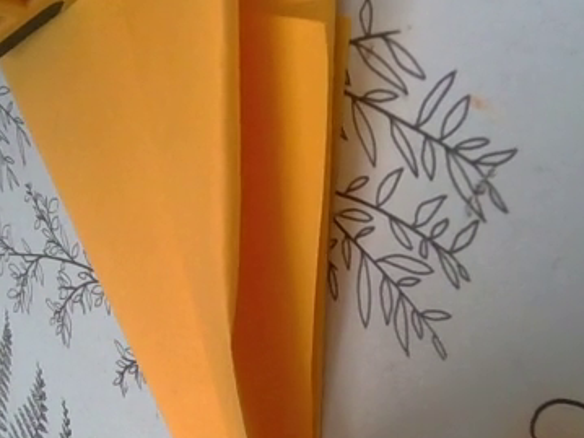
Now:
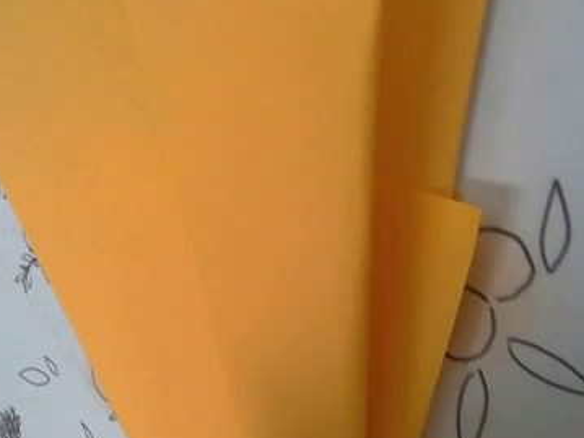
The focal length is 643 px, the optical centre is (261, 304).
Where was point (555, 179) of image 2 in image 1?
out of view
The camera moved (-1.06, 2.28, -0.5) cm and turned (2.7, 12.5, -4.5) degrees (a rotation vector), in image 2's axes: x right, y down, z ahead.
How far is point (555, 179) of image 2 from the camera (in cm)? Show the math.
Same point in image 1: out of view, so can't triangulate
Estimated depth ≈ 6.7 cm
